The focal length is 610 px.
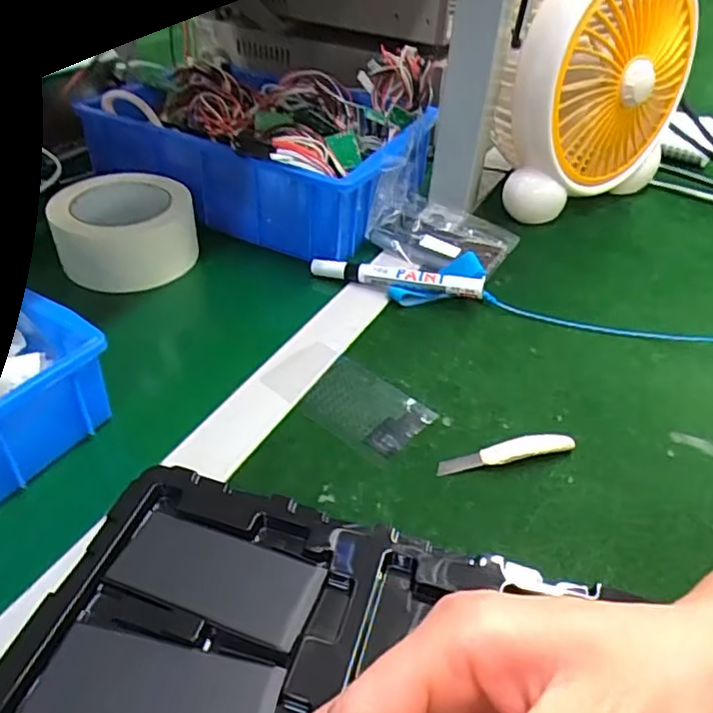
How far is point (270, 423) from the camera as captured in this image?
1.272 ft

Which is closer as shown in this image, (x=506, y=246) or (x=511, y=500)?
(x=511, y=500)

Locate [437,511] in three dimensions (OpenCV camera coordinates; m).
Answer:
(0.045, 0.086, 0.342)

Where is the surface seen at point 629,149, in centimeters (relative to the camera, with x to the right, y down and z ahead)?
(27.4, -20.8, 61.7)

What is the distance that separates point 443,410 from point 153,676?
0.225m

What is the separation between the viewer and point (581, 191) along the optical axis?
604 mm

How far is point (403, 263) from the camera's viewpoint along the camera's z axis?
0.524 m

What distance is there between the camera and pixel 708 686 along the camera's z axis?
6.53 inches

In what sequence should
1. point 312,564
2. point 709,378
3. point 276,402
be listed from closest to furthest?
point 312,564
point 276,402
point 709,378

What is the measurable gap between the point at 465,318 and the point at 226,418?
0.203m

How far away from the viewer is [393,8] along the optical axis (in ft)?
2.020

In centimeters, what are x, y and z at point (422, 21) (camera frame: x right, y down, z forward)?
(6.6, -33.5, 61.3)

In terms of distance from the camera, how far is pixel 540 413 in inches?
15.98

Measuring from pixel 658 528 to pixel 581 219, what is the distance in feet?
1.161

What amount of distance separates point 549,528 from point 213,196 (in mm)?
384

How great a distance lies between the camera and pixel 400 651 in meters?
0.171

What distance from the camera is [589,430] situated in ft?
1.300

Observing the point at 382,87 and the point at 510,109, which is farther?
the point at 382,87

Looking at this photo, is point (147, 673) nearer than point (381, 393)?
Yes

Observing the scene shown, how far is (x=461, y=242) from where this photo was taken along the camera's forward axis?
0.547 m

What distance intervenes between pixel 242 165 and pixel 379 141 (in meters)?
0.121

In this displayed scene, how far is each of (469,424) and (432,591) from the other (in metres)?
0.124

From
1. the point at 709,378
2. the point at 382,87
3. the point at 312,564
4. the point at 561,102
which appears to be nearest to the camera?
the point at 312,564
